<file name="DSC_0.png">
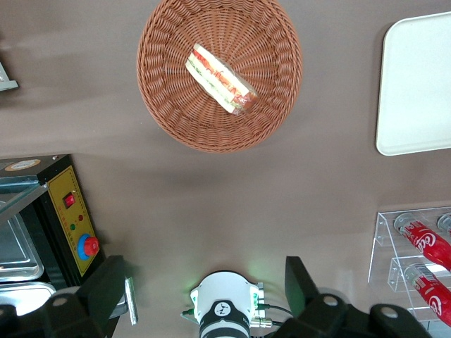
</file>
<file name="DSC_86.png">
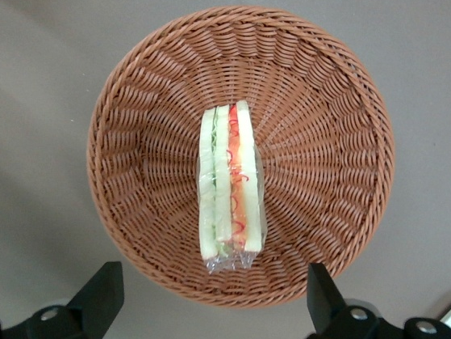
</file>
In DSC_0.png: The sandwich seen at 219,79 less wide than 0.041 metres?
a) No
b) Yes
a
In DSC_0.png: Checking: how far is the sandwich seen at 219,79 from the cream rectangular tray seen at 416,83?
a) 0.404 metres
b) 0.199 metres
a
